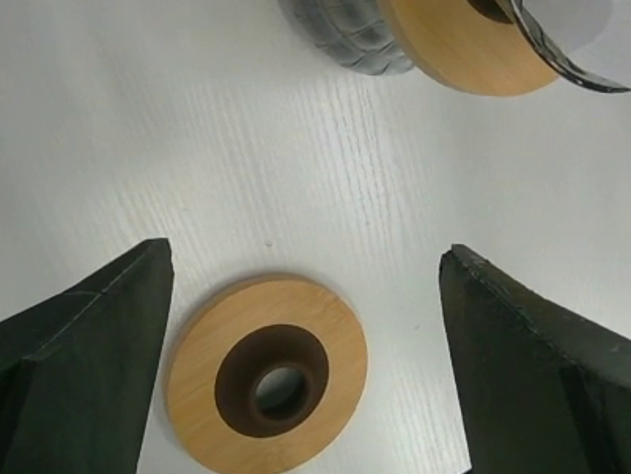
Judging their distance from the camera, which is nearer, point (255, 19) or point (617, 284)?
point (255, 19)

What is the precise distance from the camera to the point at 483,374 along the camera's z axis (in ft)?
0.375

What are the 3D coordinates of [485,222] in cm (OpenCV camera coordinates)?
(11.0, -1.0, 40.2)

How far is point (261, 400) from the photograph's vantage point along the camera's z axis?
0.359m

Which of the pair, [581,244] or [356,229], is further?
[581,244]

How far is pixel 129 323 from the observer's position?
117 mm

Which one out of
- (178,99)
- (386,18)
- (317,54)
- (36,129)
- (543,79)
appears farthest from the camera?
(317,54)

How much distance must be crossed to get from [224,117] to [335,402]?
0.597 ft

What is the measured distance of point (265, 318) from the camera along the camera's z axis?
13.52 inches

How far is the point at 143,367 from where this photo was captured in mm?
127

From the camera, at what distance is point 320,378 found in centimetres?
36.6

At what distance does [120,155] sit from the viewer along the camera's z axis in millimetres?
300

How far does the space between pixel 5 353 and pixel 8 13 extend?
0.237 m

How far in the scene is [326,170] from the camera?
347 millimetres

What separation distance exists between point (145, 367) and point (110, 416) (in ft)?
0.072

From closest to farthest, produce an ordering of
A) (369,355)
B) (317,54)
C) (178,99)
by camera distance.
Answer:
(178,99) → (317,54) → (369,355)

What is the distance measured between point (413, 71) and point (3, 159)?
0.223 meters

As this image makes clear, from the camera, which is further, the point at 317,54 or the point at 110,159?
the point at 317,54

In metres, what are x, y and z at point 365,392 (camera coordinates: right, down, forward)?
(0.032, 0.097, 0.399)

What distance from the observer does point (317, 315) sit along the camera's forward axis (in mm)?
357

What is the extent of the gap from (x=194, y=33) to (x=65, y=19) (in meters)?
0.061

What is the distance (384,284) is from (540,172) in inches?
5.19

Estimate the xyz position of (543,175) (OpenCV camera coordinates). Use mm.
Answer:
(152, -41, 411)
